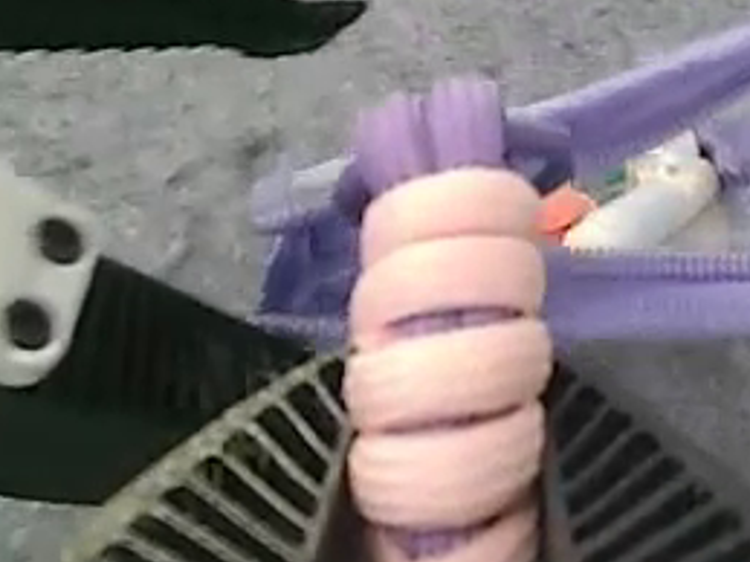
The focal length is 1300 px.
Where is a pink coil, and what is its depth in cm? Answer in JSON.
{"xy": [444, 253], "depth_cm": 10.3}
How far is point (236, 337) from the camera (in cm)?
16.3
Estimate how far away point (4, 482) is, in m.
0.15
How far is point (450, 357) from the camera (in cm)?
10.2
